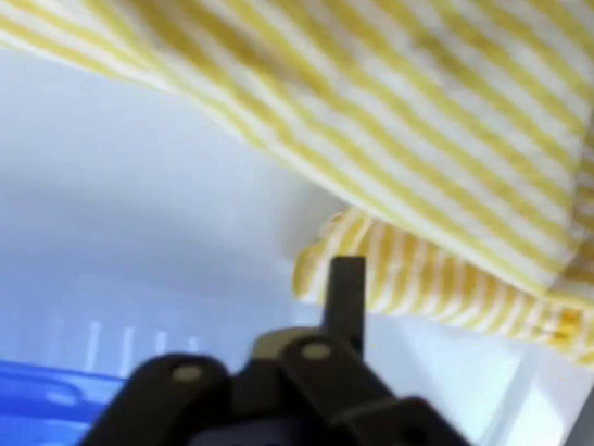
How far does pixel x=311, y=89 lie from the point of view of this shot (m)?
0.227 meters, roughly.

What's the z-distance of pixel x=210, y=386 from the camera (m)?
Approximately 0.114 meters.

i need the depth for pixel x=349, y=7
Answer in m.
Estimated at 0.223 meters.

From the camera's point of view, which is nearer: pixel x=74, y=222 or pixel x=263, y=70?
Pixel x=263, y=70 is the nearer one.

